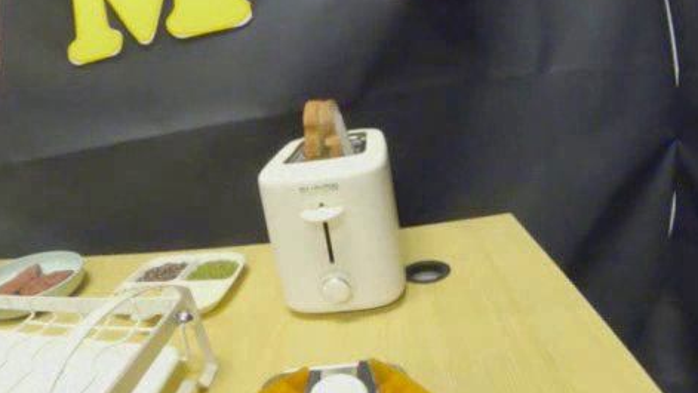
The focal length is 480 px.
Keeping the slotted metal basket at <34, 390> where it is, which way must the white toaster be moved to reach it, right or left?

left

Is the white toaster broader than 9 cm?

Yes

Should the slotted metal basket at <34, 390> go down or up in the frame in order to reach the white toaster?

up

